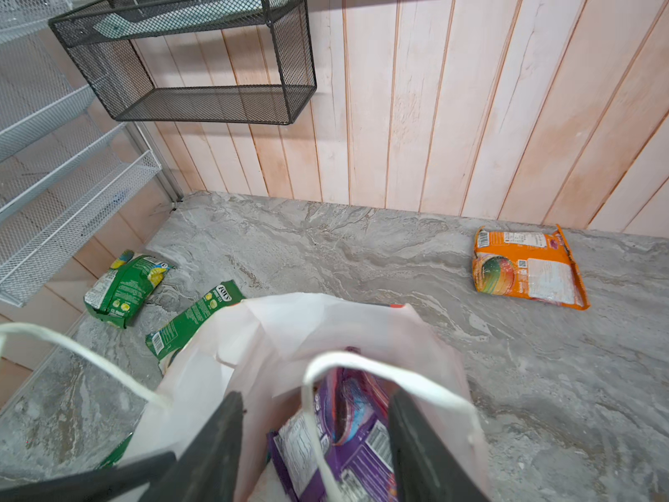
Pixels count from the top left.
Prompt: How much depth separates the purple packet at <350, 444> from the orange packet at <527, 271>? Round it.
Response: about 23 centimetres

Prompt: How much depth separates pixel <6, 34> from pixel <225, 247>? Round it.
Response: about 27 centimetres

Prompt: How much depth separates pixel <483, 29> from pixel <331, 209>? Round it.
Response: about 25 centimetres

Prompt: How much depth separates pixel <561, 438> from pixel <287, 182>? Round it.
Response: about 28 centimetres

Prompt: How far does the camera sit from pixel <305, 457>? Round it.
Response: about 24 centimetres

Prompt: What is the Euclidean distance between pixel <561, 438> and the orange packet at <527, 271>? Round it.
Response: about 21 centimetres

Prompt: In three-dimensional space, how far apart are pixel <483, 29> and the purple packet at <350, 444>? Round it.
Response: about 48 centimetres

